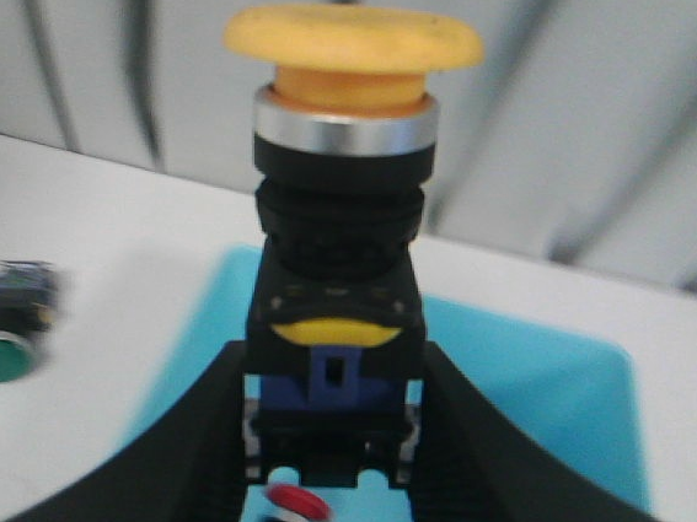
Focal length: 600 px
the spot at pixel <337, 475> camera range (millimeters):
99
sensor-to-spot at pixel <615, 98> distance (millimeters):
386
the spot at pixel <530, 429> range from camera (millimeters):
406
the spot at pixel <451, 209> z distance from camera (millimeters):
502
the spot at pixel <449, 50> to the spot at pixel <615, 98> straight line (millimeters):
350
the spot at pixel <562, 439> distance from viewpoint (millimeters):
383
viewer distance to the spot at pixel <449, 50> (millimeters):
81
